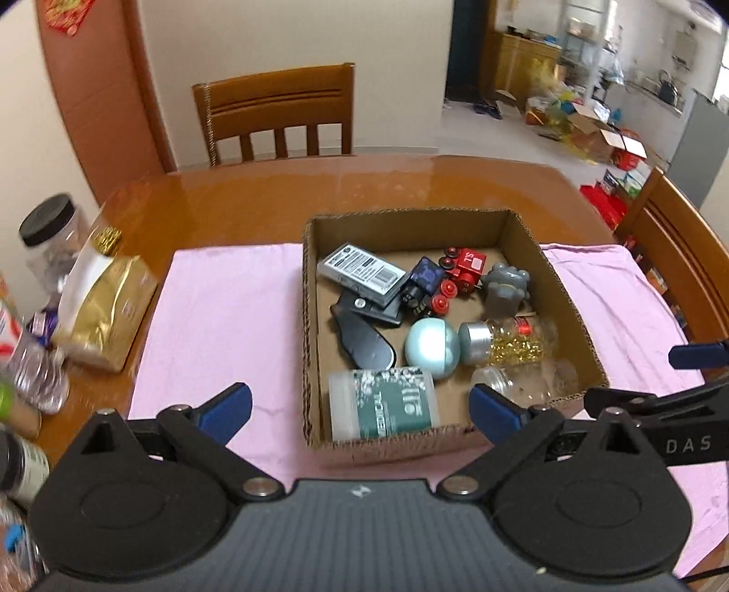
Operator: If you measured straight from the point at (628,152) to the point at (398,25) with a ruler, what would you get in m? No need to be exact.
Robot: about 2.4 meters
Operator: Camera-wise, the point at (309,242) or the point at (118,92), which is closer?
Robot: the point at (309,242)
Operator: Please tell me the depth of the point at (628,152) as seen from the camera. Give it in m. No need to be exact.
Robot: about 2.2 meters
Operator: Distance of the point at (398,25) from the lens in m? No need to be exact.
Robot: about 1.4 meters
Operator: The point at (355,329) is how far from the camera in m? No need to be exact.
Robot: about 0.3 meters
